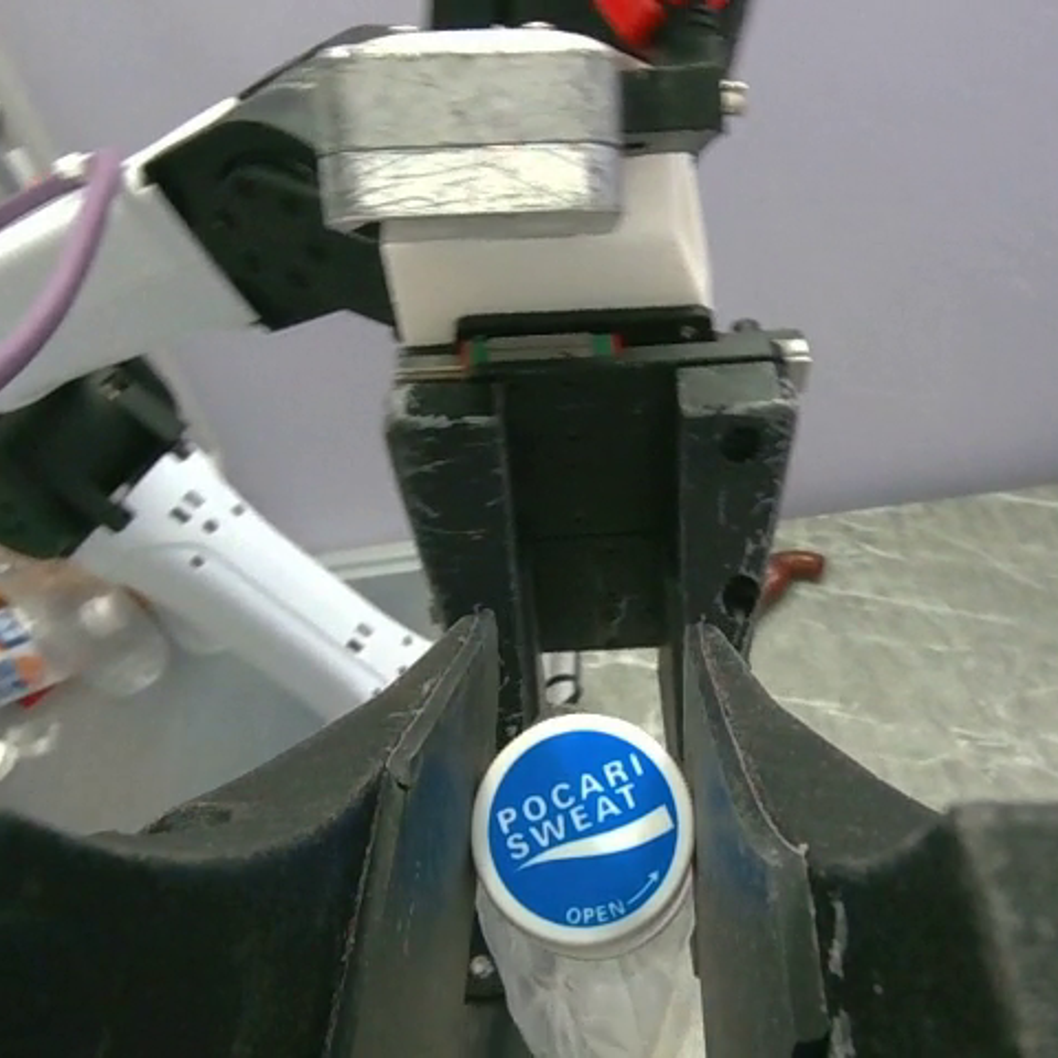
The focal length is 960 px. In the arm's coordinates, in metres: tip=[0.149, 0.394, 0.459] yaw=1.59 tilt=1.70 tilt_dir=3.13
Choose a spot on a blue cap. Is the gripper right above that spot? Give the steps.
Blue cap: pixel (580, 805)
Going straight down, the gripper lands: below the picture
Error right in the picture ≈ 0.000 m
Error up in the picture ≈ -0.031 m, ignoring height (the point only appears above the landing spot because of the viewpoint)
Picture right, in the arm's axes = (cos(yaw), sin(yaw)) = (cos(1.59), sin(1.59)) = (-0.019, 1.000)
Picture up, in the arm's axes = (-sin(yaw), cos(yaw)) = (-1.000, -0.019)
Move = error right × picture right + error up × picture up = 0.000 × (-0.019, 1.000) + (-0.031) × (-1.000, -0.019) = (0.031, 0.001) m
New position = tip + move = (0.149, 0.394) + (0.031, 0.001) = (0.180, 0.395) m
Distance to move = √(0.031² + 0.001²) = 0.031 m
Lined up (within 0.02 m)? 0.031 ≥ 0.02, so no
